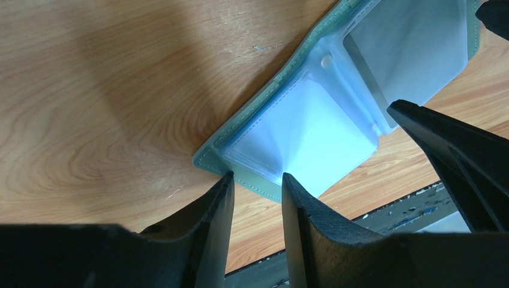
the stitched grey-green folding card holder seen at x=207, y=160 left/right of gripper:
Left
